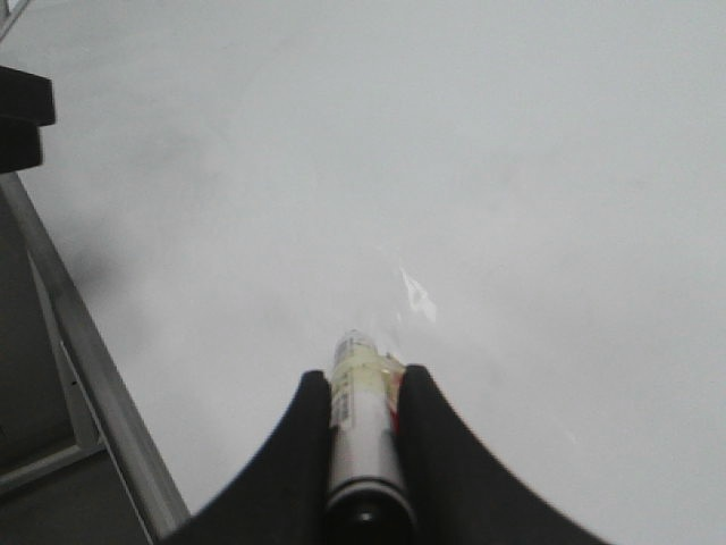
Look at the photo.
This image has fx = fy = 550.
Q: What depth does the camera see the white marker at 361,421 at in cm?
A: ~10.1 centimetres.
Q: Who is nearer to the camera, the surface at 242,392 or the surface at 18,90?
A: The surface at 18,90.
Q: By how much does the camera's distance to the surface at 33,526 exceed its distance to the surface at 234,378 in cm?
A: ~78.0 centimetres.
Q: Is the surface at 329,249 less than 20 centimetres from the camera? (Y/N)
A: N.
Q: I'd like to know the distance between the surface at 329,249 and the white marker at 361,421. I need it in cm.
A: ~19.2 centimetres.
